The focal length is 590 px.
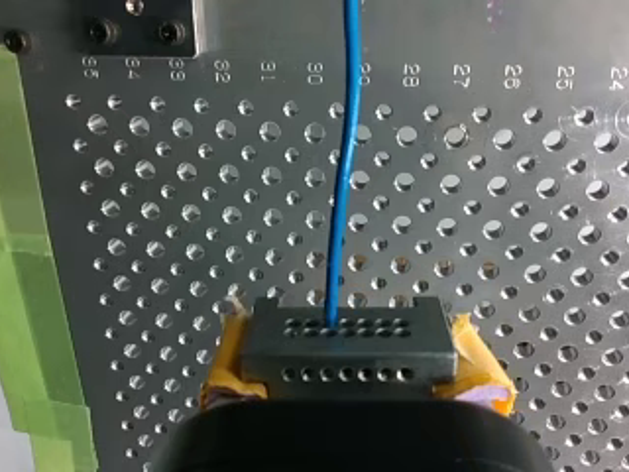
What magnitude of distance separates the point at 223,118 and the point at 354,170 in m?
0.062

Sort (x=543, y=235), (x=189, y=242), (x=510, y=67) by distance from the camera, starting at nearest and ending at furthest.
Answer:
(x=510, y=67) → (x=543, y=235) → (x=189, y=242)

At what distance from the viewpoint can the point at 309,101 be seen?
254mm

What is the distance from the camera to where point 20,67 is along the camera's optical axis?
0.272 meters

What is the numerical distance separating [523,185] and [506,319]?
0.213 ft

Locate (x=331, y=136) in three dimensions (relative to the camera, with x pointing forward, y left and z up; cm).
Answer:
(25.8, -0.7, 4.3)

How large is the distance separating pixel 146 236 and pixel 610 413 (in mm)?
243

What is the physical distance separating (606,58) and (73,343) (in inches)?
11.45

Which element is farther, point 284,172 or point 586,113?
point 284,172

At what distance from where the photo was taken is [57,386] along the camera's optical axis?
33.9 centimetres

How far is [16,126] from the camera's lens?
0.283 meters

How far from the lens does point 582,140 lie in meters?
0.240

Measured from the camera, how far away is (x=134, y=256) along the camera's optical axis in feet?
0.977

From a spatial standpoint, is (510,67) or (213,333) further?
(213,333)

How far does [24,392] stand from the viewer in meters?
0.345

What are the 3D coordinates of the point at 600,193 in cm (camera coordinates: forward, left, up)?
(24.8, -12.1, 1.8)

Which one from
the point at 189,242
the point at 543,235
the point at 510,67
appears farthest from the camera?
the point at 189,242

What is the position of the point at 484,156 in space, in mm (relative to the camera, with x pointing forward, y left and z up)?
(249, -72, 34)

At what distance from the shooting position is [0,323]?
1.080 feet

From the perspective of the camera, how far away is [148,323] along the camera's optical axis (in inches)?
12.26

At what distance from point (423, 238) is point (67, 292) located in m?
0.186

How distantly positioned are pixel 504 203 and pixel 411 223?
0.134 feet
